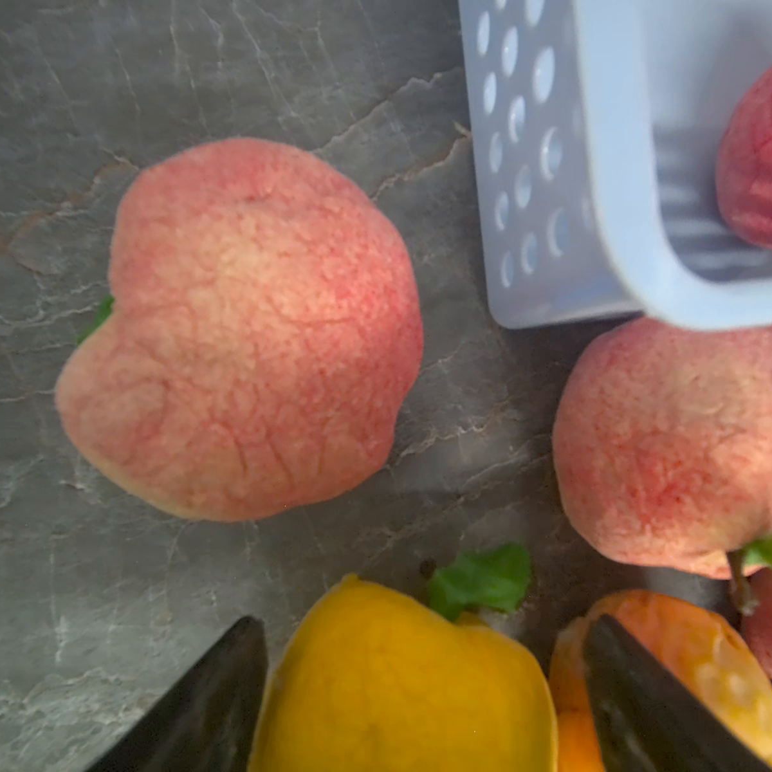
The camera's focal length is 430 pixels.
Relative to the red peach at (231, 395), is the camera's pointing error a rightward one? -> yes
In a top-bottom mirrored copy of this photo, which side shows the red peach, left or right? -> left
